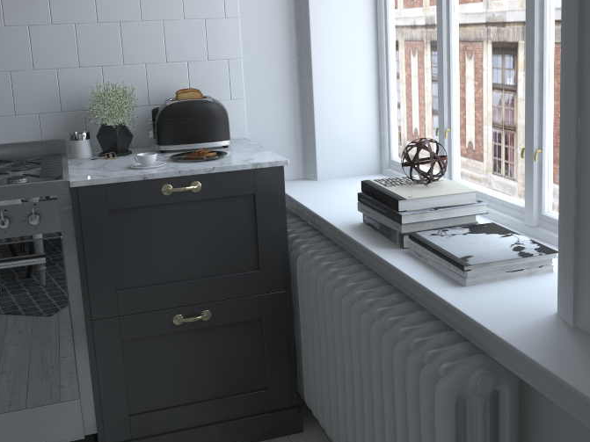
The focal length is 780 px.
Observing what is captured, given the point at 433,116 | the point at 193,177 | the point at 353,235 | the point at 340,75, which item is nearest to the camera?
the point at 353,235

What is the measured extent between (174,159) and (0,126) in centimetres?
74

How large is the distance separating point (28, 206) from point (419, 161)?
4.12 ft

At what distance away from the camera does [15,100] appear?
3.00m

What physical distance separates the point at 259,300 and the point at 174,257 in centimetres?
35

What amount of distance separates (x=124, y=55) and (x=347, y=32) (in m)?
0.91

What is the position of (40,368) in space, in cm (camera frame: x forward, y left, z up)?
(264, 83, -48)

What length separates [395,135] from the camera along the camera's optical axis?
131 inches

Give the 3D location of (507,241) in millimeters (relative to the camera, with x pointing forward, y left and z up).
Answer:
(2101, -579, -55)

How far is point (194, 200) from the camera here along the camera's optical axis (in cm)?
267

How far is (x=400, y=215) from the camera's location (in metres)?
2.24

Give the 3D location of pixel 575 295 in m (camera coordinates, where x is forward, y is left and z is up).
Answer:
(1.62, -0.59, -0.16)

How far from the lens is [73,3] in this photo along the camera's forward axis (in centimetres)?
298

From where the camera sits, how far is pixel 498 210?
2520mm

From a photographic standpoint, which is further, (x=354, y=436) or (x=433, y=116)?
(x=433, y=116)

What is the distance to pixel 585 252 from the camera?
1.58 meters

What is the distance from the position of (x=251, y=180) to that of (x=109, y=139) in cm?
63

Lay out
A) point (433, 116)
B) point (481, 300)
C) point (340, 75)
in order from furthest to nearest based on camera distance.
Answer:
point (340, 75) > point (433, 116) > point (481, 300)

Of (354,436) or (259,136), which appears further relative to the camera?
(259,136)

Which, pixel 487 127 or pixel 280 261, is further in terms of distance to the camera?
pixel 280 261

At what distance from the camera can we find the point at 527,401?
1.88 m

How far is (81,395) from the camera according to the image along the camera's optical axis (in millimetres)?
2704

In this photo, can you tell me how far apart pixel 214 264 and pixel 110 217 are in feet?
1.28
